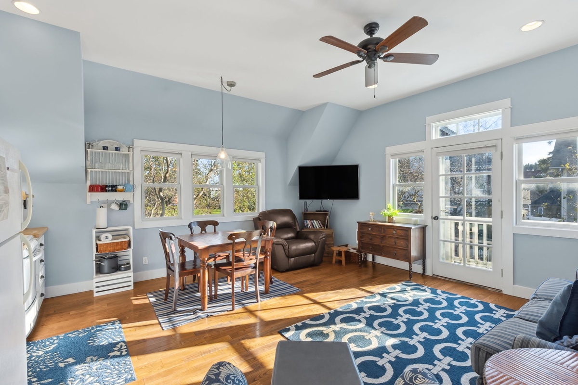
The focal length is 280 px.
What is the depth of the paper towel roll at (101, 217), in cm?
381.1
